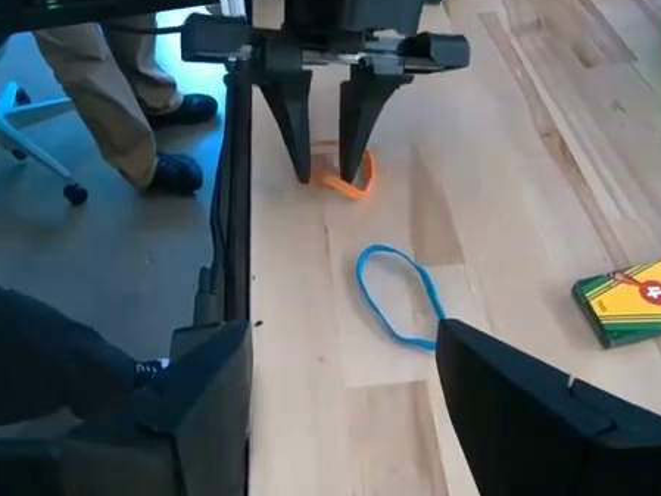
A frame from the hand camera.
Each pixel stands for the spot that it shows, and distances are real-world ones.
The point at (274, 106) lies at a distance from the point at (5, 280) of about 137cm.
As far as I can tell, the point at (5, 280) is 132cm from the camera.
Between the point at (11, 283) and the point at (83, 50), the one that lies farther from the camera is the point at (11, 283).
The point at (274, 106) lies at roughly 32cm from the camera.
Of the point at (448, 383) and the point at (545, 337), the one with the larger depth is the point at (545, 337).
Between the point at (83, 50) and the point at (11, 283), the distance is 69cm.
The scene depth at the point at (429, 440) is 24cm.
